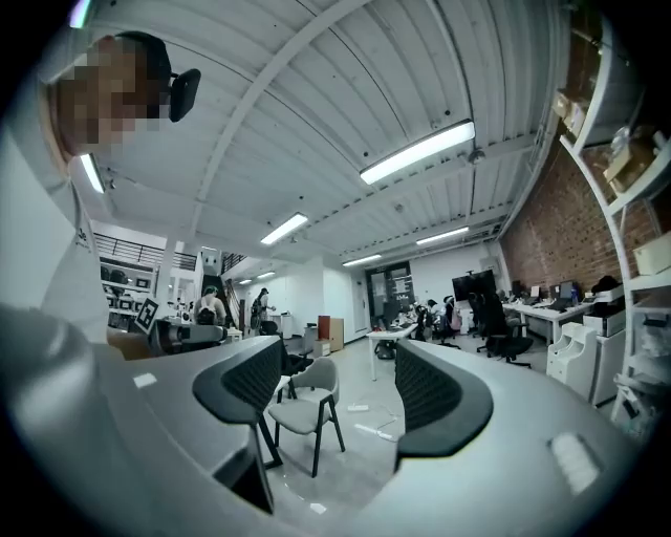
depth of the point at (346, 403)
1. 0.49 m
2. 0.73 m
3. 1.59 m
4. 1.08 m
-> 3. 1.59 m
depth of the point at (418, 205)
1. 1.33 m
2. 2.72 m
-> 2. 2.72 m
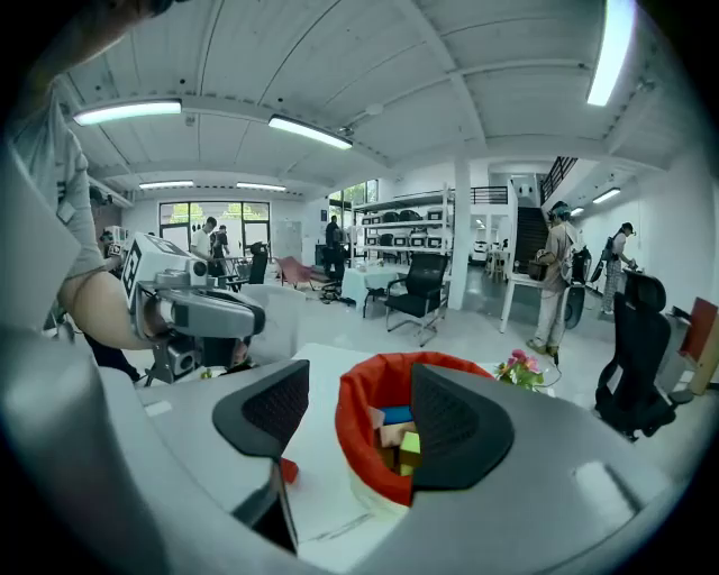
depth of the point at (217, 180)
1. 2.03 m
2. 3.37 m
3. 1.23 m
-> 2. 3.37 m
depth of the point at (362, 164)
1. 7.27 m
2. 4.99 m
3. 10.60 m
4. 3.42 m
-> 4. 3.42 m
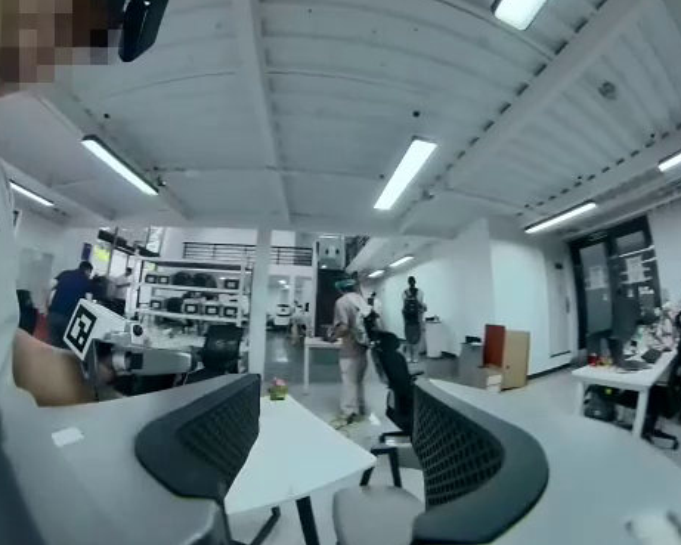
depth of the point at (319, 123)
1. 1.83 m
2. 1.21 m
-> 1. 1.83 m
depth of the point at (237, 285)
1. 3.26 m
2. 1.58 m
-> 1. 3.26 m
